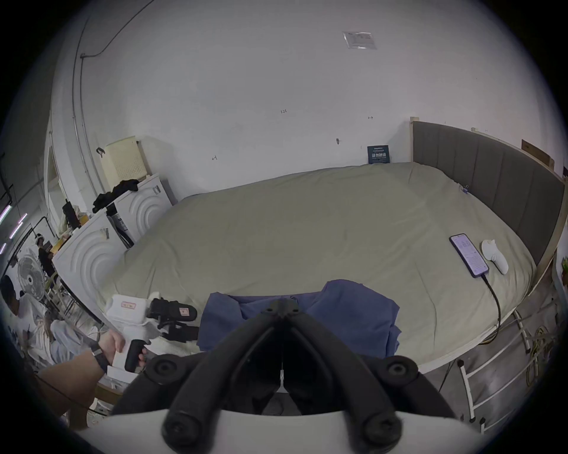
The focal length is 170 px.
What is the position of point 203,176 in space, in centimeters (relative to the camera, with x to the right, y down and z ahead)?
(-71.4, -45.8, 134.3)

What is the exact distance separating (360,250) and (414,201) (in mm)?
362

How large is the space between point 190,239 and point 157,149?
4.120ft

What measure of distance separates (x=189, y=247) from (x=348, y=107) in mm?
1276

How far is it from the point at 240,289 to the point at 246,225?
324 millimetres

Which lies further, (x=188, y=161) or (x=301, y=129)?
(x=188, y=161)

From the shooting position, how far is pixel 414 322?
0.235 meters

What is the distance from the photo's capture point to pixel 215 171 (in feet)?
4.297

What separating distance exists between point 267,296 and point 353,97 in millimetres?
1273

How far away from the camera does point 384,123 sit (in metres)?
0.922

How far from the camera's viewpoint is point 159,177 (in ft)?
4.100

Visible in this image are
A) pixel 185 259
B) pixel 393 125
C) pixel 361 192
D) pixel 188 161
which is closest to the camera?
pixel 185 259

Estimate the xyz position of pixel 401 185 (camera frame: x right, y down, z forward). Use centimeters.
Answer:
(56.2, -20.1, 66.3)

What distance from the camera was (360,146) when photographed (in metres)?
1.059

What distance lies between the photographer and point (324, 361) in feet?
0.162

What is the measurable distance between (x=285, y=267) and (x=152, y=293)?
0.496 m

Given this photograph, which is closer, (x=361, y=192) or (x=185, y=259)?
(x=185, y=259)

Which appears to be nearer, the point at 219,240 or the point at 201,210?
the point at 219,240

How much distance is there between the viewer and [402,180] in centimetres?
70.0

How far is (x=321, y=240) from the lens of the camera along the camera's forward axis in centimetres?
50.6

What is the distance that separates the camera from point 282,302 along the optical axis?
0.100m

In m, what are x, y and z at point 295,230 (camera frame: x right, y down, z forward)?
(0.039, 0.012, 0.578)

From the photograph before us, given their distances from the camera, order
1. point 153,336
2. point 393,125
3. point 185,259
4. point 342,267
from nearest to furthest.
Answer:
point 153,336, point 342,267, point 185,259, point 393,125
